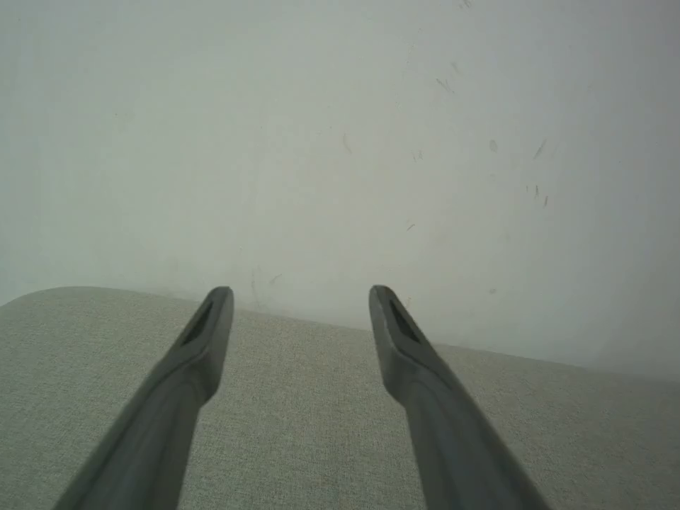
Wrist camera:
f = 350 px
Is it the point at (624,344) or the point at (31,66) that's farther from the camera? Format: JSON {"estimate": "point at (624,344)"}
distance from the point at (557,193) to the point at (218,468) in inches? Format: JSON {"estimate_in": 21.1}
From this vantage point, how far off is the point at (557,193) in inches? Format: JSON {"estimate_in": 20.2}
